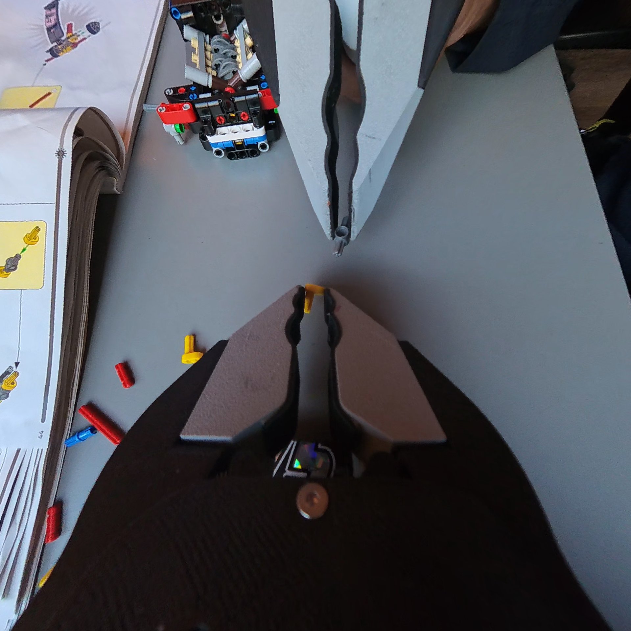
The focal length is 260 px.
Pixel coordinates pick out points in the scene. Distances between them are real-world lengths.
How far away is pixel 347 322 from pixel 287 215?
109 mm

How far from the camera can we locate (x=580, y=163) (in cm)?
17.9

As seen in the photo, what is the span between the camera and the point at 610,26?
243 mm

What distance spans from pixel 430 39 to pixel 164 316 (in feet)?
0.604

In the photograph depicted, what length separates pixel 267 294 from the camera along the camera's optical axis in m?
0.165

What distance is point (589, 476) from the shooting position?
13.1cm

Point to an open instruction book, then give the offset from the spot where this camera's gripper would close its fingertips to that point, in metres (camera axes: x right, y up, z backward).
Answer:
[51,171], offset (-0.149, 0.067, 0.002)

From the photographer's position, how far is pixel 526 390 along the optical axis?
14.3 cm

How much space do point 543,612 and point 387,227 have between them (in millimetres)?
169

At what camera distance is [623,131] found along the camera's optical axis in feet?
1.055

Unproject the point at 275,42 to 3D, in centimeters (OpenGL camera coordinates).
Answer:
(-1.7, 11.6, -11.2)

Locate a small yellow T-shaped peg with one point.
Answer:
(311, 294)

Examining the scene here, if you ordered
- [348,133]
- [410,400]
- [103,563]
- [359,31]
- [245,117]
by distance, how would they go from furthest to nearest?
[348,133], [245,117], [359,31], [410,400], [103,563]

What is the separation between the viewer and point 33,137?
15.3cm

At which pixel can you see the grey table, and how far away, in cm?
[461,273], 16.3 cm

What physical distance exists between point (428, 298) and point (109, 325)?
0.197m

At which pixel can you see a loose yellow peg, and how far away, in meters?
(189, 350), 0.153 meters

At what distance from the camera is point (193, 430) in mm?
66

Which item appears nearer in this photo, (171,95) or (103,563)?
(103,563)

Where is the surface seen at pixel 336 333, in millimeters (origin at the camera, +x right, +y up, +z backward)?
(8, -7, -103)

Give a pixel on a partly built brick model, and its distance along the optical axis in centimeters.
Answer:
[225, 112], 17.2 centimeters

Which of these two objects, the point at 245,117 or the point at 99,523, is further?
the point at 245,117
